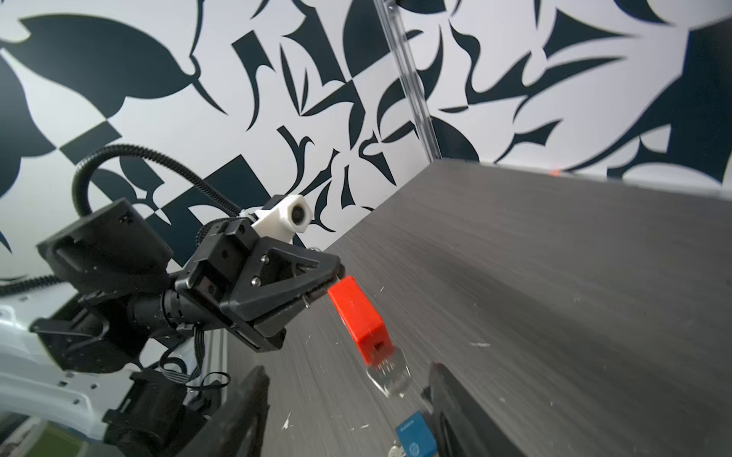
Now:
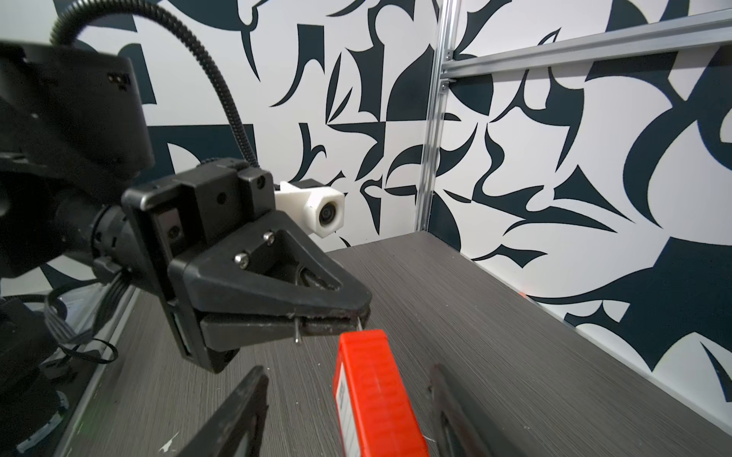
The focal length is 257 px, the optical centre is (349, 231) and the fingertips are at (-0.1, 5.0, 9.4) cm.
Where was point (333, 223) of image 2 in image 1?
[305, 218]
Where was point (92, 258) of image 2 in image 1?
[173, 328]
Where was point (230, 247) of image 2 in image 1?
[246, 278]
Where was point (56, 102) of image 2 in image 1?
[101, 253]
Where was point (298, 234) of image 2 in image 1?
[281, 245]
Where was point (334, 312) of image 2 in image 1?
[321, 280]
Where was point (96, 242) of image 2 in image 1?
[170, 319]
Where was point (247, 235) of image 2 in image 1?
[252, 265]
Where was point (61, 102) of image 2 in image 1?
[104, 251]
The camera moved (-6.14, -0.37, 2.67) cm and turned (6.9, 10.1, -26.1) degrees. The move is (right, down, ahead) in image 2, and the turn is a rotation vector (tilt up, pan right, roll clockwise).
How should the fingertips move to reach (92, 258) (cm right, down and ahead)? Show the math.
In image 1: (173, 328)
Lens distortion: small, but non-square pixels can throw off triangulation
Depth by eye ≈ 14.3 cm
Right of the camera = (x − centre x) × depth / focal length = (92 − 349) × 14.3 / 257 = -14.3 cm
Down from the camera = (y − centre y) × depth / focal length = (258 − 231) × 14.3 / 257 = 1.5 cm
Offset = (right, down, depth) − fingertips = (-14.3, 1.5, 14.3) − (-0.1, 5.0, 9.4) = (-14.2, -3.5, 4.9) cm
Between the fingers? no
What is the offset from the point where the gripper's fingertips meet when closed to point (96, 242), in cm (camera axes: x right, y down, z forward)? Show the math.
In image 1: (170, 319)
Lens distortion: small, but non-square pixels can throw off triangulation
Depth by eye ≈ 14.1 cm
Right of the camera = (x − centre x) × depth / focal length = (96 − 349) × 14.1 / 257 = -13.9 cm
Down from the camera = (y − centre y) × depth / focal length = (242 − 231) × 14.1 / 257 = 0.6 cm
Offset = (right, down, depth) − fingertips = (-13.9, 0.6, 14.1) − (-0.1, 5.0, 9.4) = (-13.8, -4.4, 4.7) cm
Between the fingers? no
